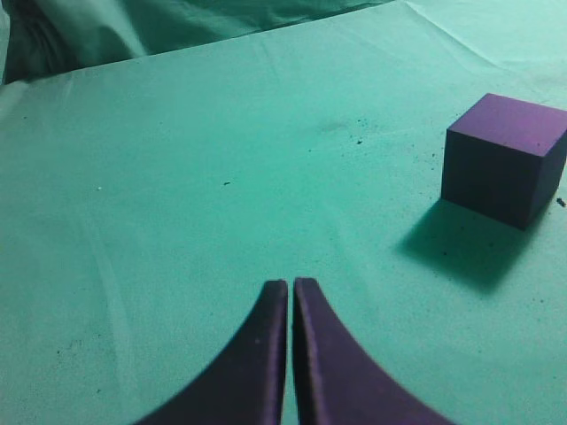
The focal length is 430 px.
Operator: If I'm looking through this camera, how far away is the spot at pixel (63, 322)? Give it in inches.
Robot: around 11.9 inches
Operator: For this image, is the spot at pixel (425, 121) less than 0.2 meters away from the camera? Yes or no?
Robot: no
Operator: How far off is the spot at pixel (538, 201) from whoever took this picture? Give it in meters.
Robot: around 0.287 meters
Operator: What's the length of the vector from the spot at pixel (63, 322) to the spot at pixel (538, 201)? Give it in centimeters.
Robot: around 32.9 centimeters
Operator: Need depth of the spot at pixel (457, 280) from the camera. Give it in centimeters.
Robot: around 27.3 centimeters
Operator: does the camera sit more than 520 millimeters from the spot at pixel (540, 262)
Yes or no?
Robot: no
